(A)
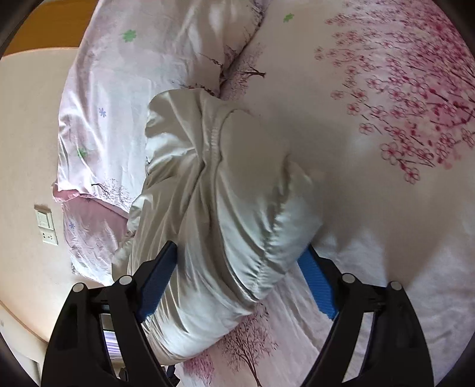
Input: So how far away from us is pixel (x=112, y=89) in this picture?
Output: 202 mm
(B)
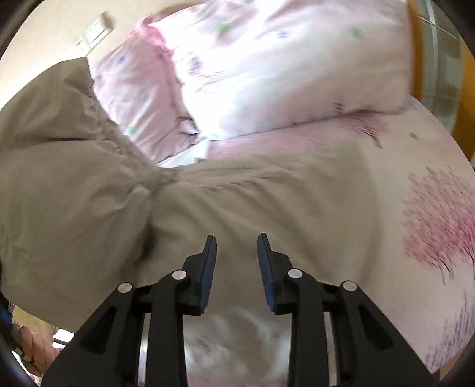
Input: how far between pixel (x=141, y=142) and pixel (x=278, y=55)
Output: 381 mm
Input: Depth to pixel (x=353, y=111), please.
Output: 301 mm
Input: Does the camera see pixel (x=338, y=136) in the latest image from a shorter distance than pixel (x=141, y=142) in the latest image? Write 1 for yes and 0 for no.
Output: 1
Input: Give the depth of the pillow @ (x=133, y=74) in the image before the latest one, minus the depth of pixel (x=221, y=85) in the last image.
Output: -116 mm
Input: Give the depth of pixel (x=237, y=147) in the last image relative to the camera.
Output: 382 mm
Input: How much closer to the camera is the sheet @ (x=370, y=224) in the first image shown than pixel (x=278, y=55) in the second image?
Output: 157 mm
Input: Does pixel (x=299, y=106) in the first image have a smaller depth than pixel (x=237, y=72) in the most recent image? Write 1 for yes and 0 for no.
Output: 1
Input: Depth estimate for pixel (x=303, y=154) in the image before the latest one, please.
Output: 134 mm
